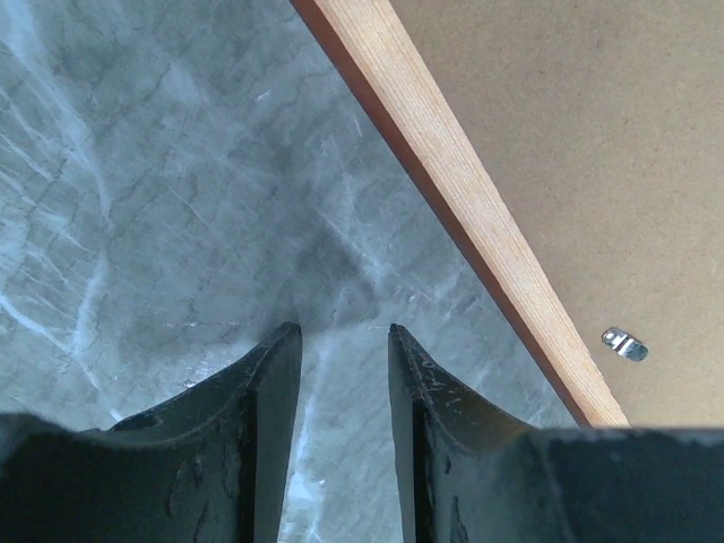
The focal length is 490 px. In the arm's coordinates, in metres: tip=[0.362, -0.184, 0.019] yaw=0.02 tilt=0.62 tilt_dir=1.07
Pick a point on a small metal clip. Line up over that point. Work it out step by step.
Small metal clip: at (619, 339)
Where the gripper would land: (335, 320)
Offset right in the image ≈ 0.115 m
Offset up in the image ≈ -0.022 m
Image right, in the arm's axes = (cos(yaw), sin(yaw)) = (cos(0.02), sin(0.02)) = (1.000, 0.020)
Image up, in the arm's axes = (-sin(yaw), cos(yaw)) = (-0.020, 1.000)
Move = offset right · image right + offset up · image up = 0.115 · (1.000, 0.020) + (-0.022) · (-0.020, 1.000) = (0.115, -0.020) m
New position = tip + move = (0.362, -0.184) + (0.115, -0.020) = (0.477, -0.204) m
Length of the move = √(0.115² + (-0.020)²) = 0.117 m
Lined up to begin with (within 0.02 m)? 0.117 ≥ 0.02, so no
